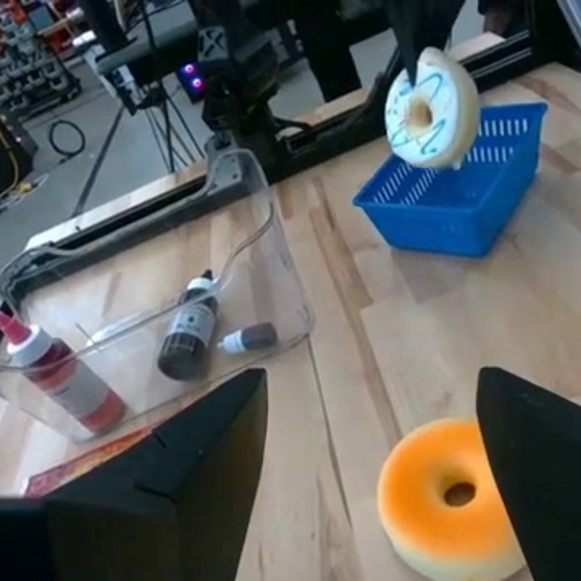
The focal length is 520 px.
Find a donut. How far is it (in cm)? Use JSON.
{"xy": [431, 110], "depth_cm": 37.2}
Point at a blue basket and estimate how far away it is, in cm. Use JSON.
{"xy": [439, 210], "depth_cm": 38.7}
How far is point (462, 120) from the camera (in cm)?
35.3
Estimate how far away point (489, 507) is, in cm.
24.3
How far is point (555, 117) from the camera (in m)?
0.52
